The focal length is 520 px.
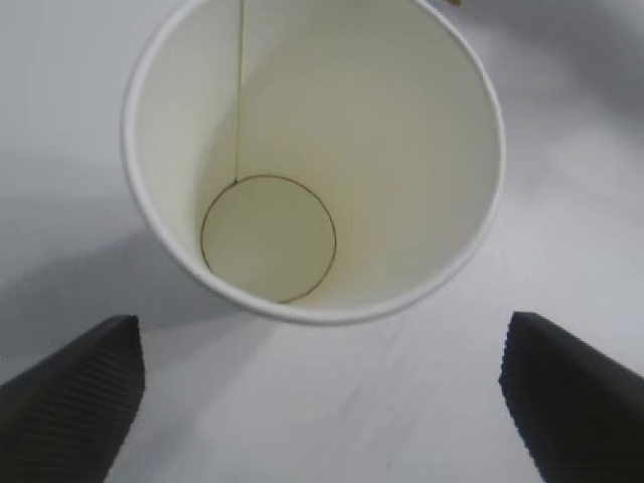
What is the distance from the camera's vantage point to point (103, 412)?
103mm

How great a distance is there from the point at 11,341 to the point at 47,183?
0.08 m

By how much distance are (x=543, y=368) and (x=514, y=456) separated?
17.5 centimetres

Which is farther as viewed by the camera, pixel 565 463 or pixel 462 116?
pixel 462 116

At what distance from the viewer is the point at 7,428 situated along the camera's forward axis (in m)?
0.07

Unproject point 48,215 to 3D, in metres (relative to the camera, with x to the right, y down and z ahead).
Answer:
(-0.135, -0.006, 0.252)

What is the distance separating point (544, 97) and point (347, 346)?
212 mm

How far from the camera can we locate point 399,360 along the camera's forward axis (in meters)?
0.26

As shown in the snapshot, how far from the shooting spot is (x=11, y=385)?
8.8cm

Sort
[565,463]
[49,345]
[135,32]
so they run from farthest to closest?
[135,32] → [49,345] → [565,463]

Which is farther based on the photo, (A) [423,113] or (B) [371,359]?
(B) [371,359]

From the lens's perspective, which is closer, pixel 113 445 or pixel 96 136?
pixel 113 445

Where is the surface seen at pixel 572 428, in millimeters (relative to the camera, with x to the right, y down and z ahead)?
(45, 37, 96)

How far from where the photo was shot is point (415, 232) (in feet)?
0.57

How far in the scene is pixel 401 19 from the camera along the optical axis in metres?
0.15

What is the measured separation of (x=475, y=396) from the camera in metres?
0.26

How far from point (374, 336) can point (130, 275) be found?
0.401ft

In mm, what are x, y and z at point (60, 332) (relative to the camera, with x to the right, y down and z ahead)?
(-120, 47, 234)

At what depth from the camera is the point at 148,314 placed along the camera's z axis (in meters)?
0.24

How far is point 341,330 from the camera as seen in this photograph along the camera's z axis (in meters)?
0.26

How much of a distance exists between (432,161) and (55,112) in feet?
0.68

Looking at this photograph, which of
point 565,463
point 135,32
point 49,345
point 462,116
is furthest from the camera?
point 135,32
